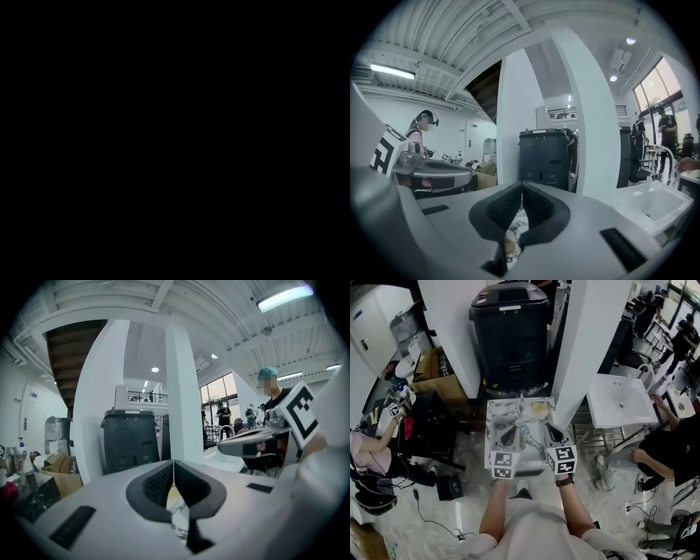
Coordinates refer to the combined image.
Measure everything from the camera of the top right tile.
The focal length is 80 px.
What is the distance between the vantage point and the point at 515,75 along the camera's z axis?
3.964ft

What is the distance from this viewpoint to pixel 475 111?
3.338m

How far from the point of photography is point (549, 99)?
190.22 inches

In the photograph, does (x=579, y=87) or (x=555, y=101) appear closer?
(x=579, y=87)

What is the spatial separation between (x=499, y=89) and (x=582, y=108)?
3.384ft

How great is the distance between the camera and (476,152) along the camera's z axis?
3.395 metres

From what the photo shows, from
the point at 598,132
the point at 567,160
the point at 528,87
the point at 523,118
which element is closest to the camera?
the point at 598,132

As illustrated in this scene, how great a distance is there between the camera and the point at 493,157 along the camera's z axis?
1.605m

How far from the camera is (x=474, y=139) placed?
131.95 inches

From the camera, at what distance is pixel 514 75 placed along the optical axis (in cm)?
119.8

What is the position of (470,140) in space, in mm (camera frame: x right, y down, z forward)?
(-2218, -35, 3212)

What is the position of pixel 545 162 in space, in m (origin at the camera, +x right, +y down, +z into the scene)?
(0.223, 0.214, 0.784)

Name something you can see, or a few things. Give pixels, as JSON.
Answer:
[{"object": "bowl", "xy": [509, 247]}]

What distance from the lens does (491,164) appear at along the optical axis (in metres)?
1.347

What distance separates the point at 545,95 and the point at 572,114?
2123 millimetres

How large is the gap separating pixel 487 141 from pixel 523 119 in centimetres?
131.1

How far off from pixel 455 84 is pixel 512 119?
1.804 metres

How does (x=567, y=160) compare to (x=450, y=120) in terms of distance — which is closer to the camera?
(x=567, y=160)
